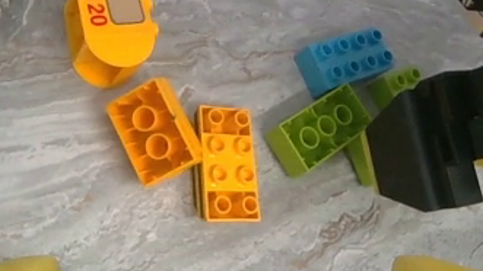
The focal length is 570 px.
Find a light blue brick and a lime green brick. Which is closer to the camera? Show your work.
Light blue brick: pixel (353, 57), depth ≈ 38.2 cm
Lime green brick: pixel (305, 139), depth ≈ 34.5 cm
Comparison: 34.5 < 38.2
Answer: lime green brick
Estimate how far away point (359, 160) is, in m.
0.36
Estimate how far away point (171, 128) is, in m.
0.30
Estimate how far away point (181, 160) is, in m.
0.30
